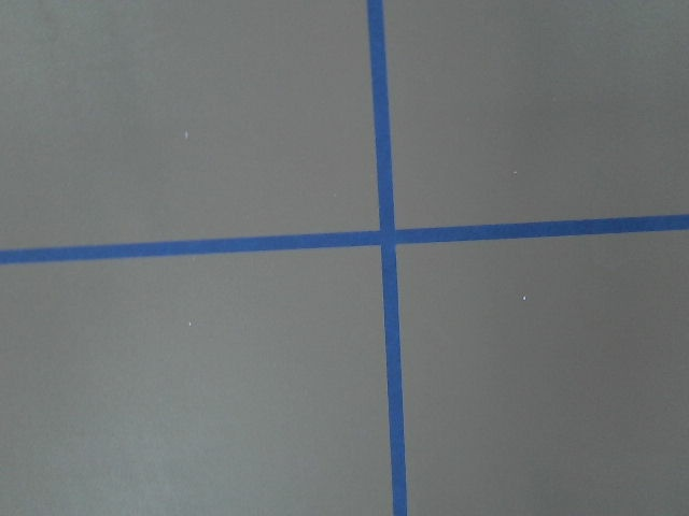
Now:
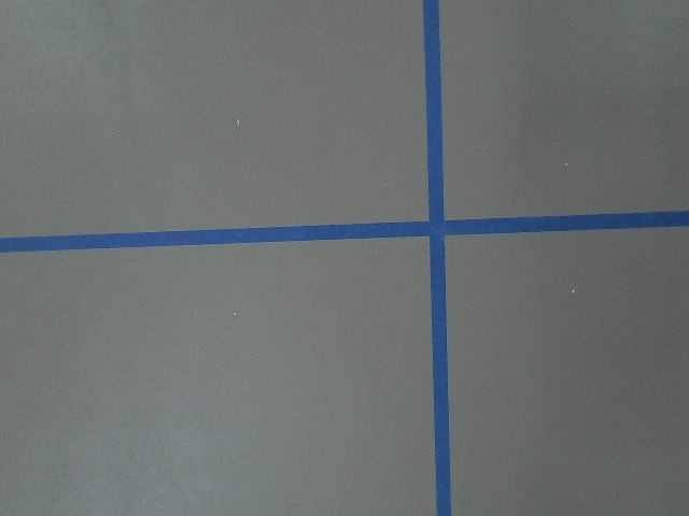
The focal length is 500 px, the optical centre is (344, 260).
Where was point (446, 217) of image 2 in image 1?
[396, 226]
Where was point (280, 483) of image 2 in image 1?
[241, 488]
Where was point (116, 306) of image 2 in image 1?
[76, 318]
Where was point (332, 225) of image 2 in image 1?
[284, 235]
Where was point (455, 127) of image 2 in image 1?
[404, 137]
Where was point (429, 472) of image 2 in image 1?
[385, 476]
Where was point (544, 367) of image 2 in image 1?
[496, 372]
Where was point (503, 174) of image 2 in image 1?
[452, 183]
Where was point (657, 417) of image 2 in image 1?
[609, 420]
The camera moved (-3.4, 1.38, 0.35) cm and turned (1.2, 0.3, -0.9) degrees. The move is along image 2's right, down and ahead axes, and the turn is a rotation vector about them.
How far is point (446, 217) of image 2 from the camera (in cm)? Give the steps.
In image 1: (396, 226)
Lens distortion: small
Without the rotation = (396, 226) rotated by (-1.2, -0.3, 0.9) degrees = (394, 237)
Disparity in x = 394 - 446 = -52 px
Pixels from centre = 394 - 344 = 50 px
Depth = (focal length * move right - pixels from centre * move ahead) / disparity = (500 * (-3.4) - 50 * 0.35) / (-52) = (-1700 - 17.5) / (-52) = -1717.5 / (-52) = 33.0 cm
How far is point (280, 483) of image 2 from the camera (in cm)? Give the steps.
In image 1: (241, 488)
Lens distortion: small
Without the rotation = (241, 488) rotated by (-1.2, -0.3, 0.9) degrees = (234, 499)
Disparity in x = 234 - 280 = -46 px
Pixels from centre = 234 - 344 = -110 px
Depth = (focal length * move right - pixels from centre * move ahead) / disparity = (500 * (-3.4) - (-110) * 0.35) / (-46) = (-1700 - (-38.5)) / (-46) = -1661.5 / (-46) = 36.1 cm
